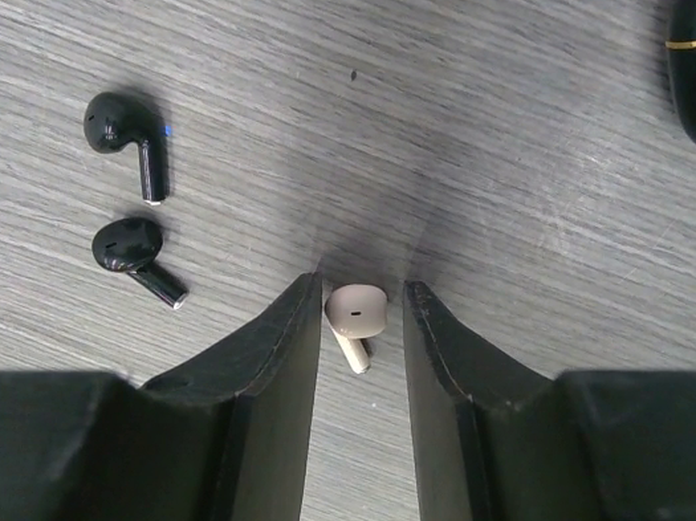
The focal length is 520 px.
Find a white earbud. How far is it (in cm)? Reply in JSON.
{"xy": [357, 308], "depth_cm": 14.6}
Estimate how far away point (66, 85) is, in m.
0.137
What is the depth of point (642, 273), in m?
0.140
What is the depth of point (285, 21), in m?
0.124
